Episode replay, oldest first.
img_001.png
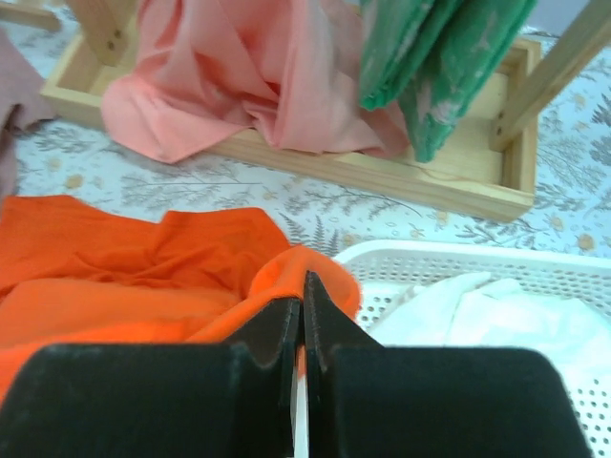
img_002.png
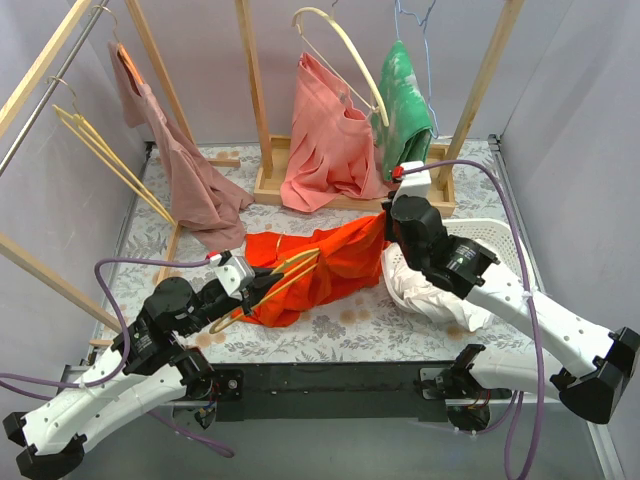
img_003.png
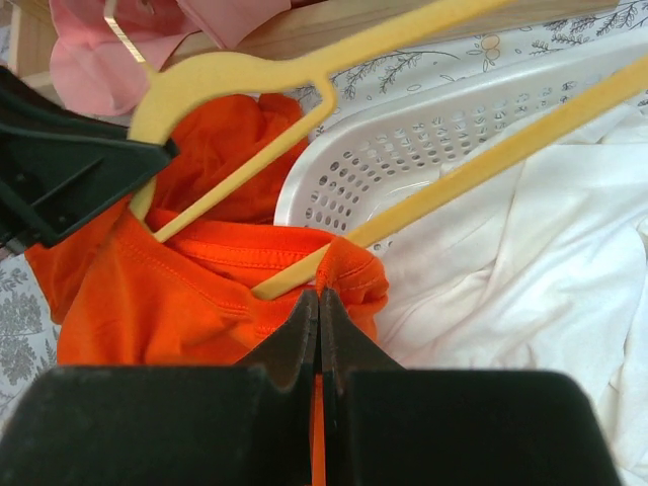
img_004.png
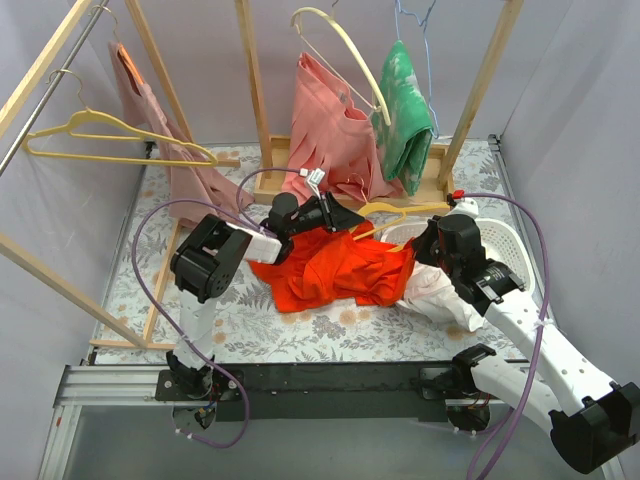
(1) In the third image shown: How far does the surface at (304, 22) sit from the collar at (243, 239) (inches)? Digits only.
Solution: 6.9
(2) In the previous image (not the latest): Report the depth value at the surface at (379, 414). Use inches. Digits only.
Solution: 1.2
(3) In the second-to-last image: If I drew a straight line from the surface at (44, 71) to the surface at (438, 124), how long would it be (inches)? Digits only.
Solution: 18.1
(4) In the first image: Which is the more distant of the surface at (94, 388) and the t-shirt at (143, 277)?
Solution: t-shirt at (143, 277)
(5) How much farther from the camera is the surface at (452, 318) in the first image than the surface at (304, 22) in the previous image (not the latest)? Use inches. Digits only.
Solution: 2.5
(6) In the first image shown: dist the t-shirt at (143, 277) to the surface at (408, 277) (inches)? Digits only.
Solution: 10.9
